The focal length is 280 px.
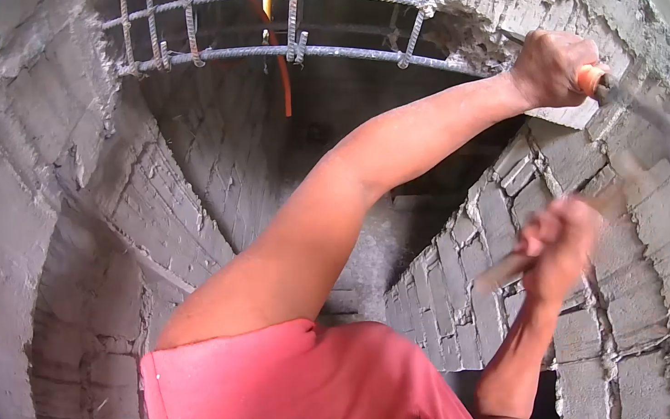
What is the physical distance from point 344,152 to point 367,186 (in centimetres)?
4.2

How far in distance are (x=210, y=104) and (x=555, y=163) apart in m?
1.230

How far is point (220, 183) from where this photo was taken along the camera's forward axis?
1.206 metres

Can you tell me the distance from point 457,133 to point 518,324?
0.823 ft

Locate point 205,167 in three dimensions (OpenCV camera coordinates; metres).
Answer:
(-0.522, -0.162, 1.028)

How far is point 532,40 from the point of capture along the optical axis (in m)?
0.205

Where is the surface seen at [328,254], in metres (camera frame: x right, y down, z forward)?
(-0.005, 0.036, 0.222)

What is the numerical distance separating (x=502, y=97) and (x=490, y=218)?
822 millimetres

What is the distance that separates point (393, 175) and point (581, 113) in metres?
0.537

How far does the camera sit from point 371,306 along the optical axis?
2624 millimetres

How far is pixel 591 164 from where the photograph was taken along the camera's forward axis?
1.474 ft

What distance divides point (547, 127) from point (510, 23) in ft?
1.535

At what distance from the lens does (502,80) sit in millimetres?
254

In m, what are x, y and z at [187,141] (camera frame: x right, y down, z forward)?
(-0.517, -0.228, 0.857)

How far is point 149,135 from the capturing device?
0.545 meters

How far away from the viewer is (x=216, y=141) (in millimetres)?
1114

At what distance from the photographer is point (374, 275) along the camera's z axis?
2.780m

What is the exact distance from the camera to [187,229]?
0.802 meters
